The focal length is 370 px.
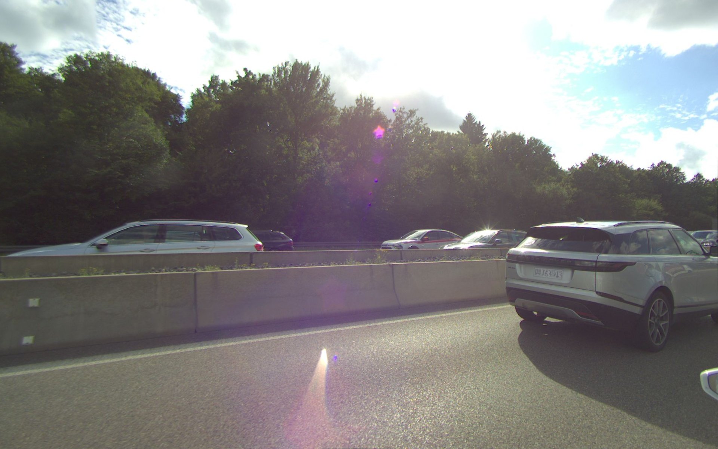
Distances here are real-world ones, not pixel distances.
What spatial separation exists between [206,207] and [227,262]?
27.8 metres

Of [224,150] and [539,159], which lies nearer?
[224,150]

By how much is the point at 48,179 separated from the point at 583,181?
69.2 meters

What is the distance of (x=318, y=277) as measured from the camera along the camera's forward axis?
6.30 metres

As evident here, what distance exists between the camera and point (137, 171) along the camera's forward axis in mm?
29741

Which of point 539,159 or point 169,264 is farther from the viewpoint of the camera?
point 539,159

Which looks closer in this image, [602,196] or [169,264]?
[169,264]

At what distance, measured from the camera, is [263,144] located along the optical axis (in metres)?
34.1

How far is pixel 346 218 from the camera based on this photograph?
3830 centimetres

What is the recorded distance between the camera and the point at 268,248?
23.5 feet

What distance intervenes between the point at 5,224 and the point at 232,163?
1568 cm

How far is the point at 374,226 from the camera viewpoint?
42.3 meters

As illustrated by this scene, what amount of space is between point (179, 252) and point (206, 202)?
1048 inches

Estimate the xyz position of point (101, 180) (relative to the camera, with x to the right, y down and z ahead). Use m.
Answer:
(-21.08, -3.60, 29.83)

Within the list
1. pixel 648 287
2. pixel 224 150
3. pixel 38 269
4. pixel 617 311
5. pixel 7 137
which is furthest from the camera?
pixel 224 150

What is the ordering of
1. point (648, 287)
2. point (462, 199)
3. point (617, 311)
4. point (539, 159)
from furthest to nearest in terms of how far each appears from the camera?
point (539, 159)
point (462, 199)
point (648, 287)
point (617, 311)

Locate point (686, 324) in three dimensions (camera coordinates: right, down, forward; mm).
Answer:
(4730, 1369, 5366)

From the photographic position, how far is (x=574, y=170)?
2508 inches

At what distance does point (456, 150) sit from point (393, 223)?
43.0ft

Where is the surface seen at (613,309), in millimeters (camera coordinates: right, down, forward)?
(2844, 895, 4152)

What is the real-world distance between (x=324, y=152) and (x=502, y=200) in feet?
95.4

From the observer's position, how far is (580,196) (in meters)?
59.6

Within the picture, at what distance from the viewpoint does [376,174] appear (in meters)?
39.7
